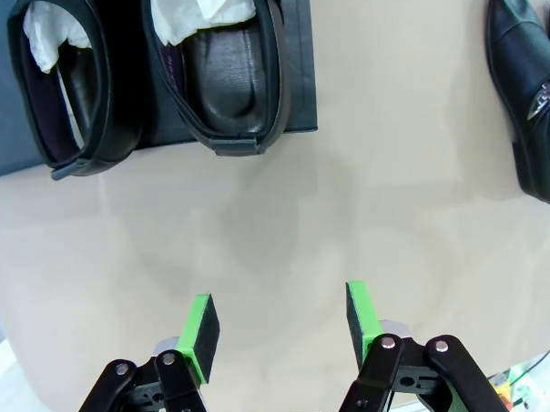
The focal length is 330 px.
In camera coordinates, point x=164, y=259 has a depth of 338 mm.
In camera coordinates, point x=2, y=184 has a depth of 317 mm.
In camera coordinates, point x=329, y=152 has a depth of 321 mm.
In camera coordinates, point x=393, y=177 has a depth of 327 mm.
